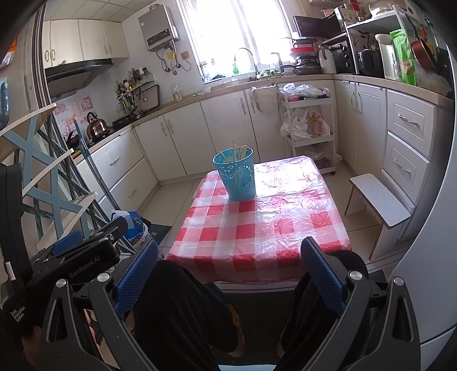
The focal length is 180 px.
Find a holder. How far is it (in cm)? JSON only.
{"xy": [236, 176], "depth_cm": 55.2}
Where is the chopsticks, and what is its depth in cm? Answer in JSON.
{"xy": [238, 152], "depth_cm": 62.2}
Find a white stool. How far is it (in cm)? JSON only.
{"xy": [380, 203], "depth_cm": 57.6}
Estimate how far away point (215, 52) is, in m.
1.463
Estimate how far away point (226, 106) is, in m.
1.356
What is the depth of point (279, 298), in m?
0.660
